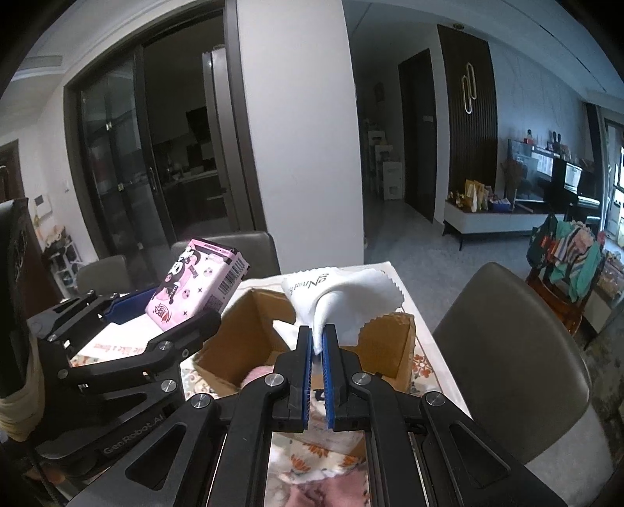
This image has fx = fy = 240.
real distance the spot at pixel (340, 118) to the spot at pixel (426, 78): 1.82 metres
camera range to the spot at pixel (171, 299): 0.14 metres
depth order the spot at pixel (426, 78) vs the spot at pixel (407, 178) - farther: The spot at pixel (407, 178)
